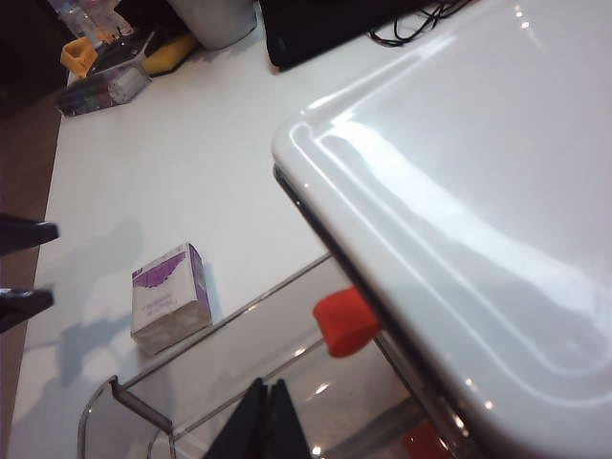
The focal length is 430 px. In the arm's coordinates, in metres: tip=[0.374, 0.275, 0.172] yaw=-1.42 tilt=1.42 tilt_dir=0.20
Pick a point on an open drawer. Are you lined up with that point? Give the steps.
Open drawer: at (207, 368)
Going straight down, the gripper lands: below the picture
Offset right in the picture ≈ -0.119 m
Offset up in the picture ≈ 0.112 m
Picture right, in the arm's axes = (cos(yaw), sin(yaw)) = (cos(-1.42), sin(-1.42)) = (0.150, -0.989)
Picture up, in the arm's axes = (-sin(yaw), cos(yaw)) = (0.989, 0.150)
Move = offset right · picture right + offset up · picture up = -0.119 · (0.150, -0.989) + 0.112 · (0.989, 0.150) = (0.093, 0.134) m
New position = tip + move = (0.374, 0.275) + (0.093, 0.134) = (0.467, 0.409) m
Distance to move = √(0.093² + 0.134²) = 0.163 m
Lined up (within 0.02 m)? 0.163 ≥ 0.02, so no
